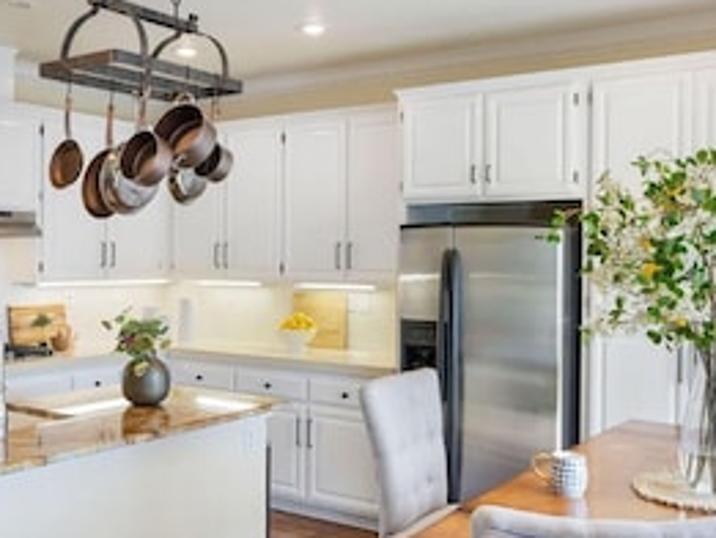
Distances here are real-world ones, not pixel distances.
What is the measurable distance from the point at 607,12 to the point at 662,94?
613mm

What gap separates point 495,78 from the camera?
4713 mm

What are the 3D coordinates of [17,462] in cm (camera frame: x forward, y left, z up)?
(247, 101, -57)

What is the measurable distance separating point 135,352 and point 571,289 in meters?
2.08

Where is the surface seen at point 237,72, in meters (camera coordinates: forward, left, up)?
(5.74, 0.83, 1.33)

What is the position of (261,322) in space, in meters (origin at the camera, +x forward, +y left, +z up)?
(5.93, 0.68, -0.37)

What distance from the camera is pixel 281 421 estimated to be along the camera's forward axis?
5.20 m

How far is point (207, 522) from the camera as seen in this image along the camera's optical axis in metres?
3.39

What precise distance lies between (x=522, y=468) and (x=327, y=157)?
7.10ft

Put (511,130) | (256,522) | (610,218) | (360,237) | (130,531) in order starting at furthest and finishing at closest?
(360,237), (511,130), (256,522), (130,531), (610,218)

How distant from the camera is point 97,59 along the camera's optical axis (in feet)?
8.42

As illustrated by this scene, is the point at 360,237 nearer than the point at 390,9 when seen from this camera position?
No

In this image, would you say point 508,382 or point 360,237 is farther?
point 360,237

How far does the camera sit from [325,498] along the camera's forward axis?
502 cm

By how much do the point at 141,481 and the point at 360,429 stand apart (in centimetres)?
194

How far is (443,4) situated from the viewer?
165 inches

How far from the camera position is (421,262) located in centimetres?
455

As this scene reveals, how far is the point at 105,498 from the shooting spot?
2.94 m

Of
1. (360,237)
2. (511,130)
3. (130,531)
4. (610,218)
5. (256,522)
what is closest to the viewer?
(610,218)

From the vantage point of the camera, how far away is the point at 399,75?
214 inches

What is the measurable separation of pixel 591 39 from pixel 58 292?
363 cm

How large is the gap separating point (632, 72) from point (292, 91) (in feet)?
8.32

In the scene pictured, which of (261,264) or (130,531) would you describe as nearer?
(130,531)
